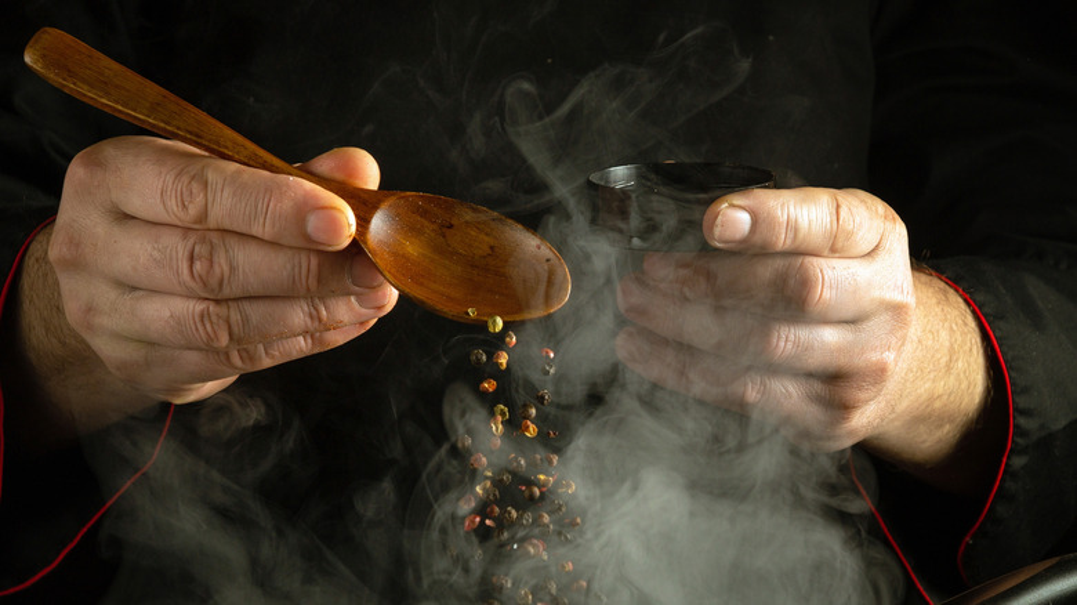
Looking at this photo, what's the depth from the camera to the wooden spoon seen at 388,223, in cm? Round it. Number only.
32
